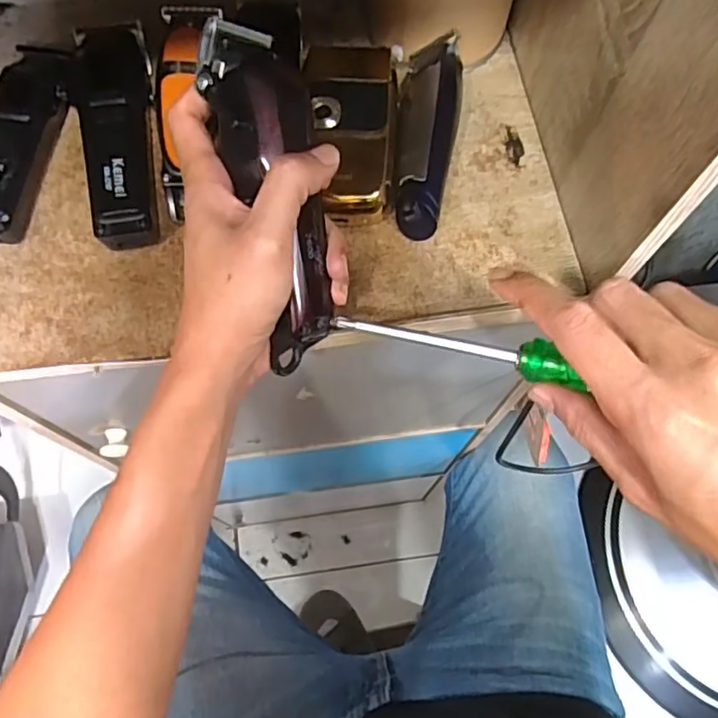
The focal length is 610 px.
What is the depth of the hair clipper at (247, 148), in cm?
32.3
